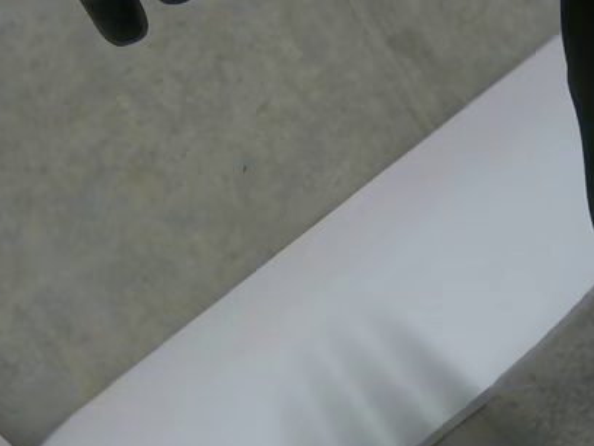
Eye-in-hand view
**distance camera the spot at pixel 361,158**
It's about 66.1 cm away.

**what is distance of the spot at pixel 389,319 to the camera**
The spot at pixel 389,319 sits about 39.5 cm away.

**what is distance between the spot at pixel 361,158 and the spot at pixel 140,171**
Approximately 24.4 cm.

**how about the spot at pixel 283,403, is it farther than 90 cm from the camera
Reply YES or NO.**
NO

